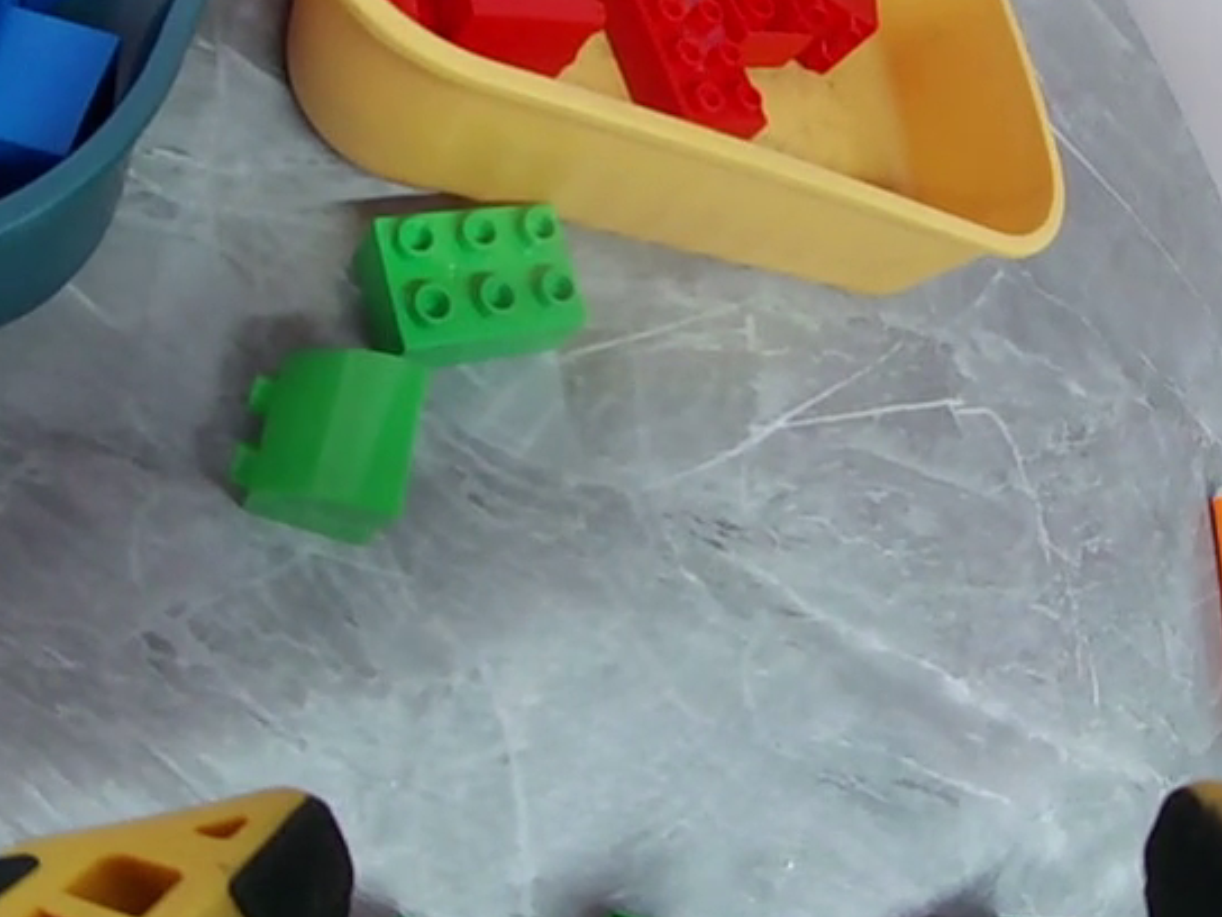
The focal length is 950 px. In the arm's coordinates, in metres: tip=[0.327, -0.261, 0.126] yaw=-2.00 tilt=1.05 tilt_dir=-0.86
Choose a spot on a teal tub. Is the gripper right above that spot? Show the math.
Teal tub: pixel (16, 257)
Spot straight below the gripper: (428, 807)
Offset right in the image ≈ -0.103 m
Offset up in the image ≈ 0.076 m
Image right, in the arm's axes = (cos(yaw), sin(yaw)) = (cos(-2.00), sin(-2.00)) = (-0.416, -0.909)
Image up, in the arm's axes = (-sin(yaw), cos(yaw)) = (0.909, -0.416)
Move = offset right × image right + offset up × image up = -0.103 × (-0.416, -0.909) + 0.076 × (0.909, -0.416) = (0.112, 0.062) m
New position = tip + move = (0.327, -0.261) + (0.112, 0.062) = (0.439, -0.199) m
Distance to move = √(0.112² + 0.062²) = 0.128 m
Lined up (within 0.02 m)? 0.128 ≥ 0.02, so no
